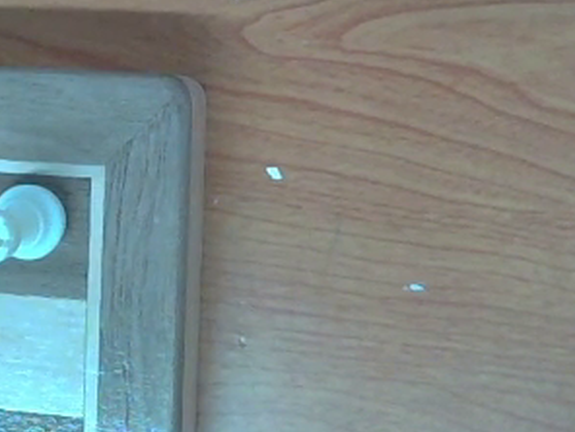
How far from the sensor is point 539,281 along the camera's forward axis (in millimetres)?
205

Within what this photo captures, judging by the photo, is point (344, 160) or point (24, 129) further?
point (344, 160)

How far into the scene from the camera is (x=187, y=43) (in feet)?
0.65

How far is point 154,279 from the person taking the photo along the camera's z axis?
7.26 inches

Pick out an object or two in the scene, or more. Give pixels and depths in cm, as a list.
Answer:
- board (26,355): 18.9 cm

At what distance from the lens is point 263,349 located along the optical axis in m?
0.21

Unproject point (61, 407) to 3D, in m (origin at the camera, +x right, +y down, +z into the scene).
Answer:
(-0.056, 0.047, 0.191)

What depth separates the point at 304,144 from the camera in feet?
0.66

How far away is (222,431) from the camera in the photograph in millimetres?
216

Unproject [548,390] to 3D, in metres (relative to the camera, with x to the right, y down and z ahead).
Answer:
(0.068, 0.045, 0.209)

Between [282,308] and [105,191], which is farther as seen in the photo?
[282,308]

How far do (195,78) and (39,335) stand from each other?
0.08m

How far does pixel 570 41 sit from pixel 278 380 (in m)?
0.12

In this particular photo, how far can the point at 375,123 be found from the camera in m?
0.20

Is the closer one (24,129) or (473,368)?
(24,129)

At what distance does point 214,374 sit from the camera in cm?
21.4

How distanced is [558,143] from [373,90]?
0.05m

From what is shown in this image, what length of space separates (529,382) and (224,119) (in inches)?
4.16
